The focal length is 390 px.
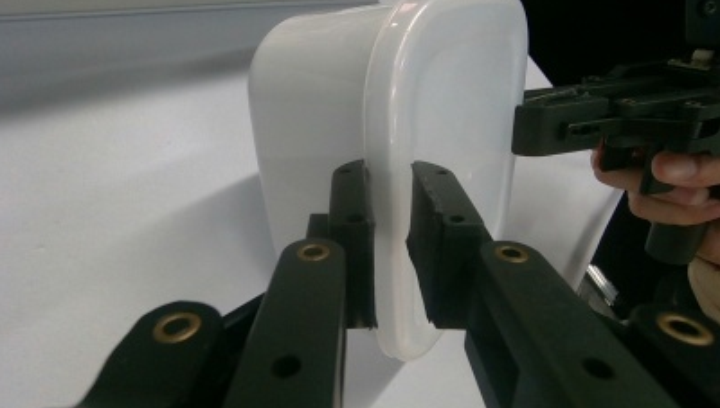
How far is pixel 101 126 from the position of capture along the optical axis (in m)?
0.161

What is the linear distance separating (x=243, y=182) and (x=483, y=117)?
0.374 feet

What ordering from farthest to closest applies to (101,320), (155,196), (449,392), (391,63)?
(449,392), (155,196), (101,320), (391,63)

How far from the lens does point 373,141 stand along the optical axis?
112 millimetres

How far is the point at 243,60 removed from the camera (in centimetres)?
22.1

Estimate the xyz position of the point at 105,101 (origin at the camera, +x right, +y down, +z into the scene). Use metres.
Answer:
(-0.109, -0.044, 0.167)

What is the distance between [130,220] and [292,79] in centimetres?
8.4

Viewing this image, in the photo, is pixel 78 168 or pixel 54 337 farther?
pixel 78 168

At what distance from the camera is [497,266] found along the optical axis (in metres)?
0.071

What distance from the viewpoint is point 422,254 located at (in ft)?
0.311

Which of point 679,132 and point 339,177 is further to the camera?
point 679,132

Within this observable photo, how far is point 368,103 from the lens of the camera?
11.0cm

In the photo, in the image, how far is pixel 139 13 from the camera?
19.3 centimetres

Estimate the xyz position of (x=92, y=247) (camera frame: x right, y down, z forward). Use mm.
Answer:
(-97, 16, 141)

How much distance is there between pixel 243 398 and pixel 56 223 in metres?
0.133

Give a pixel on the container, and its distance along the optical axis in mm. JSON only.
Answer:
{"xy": [342, 97], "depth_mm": 123}

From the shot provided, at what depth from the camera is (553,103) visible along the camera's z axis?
6.64 inches

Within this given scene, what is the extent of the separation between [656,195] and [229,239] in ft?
0.715
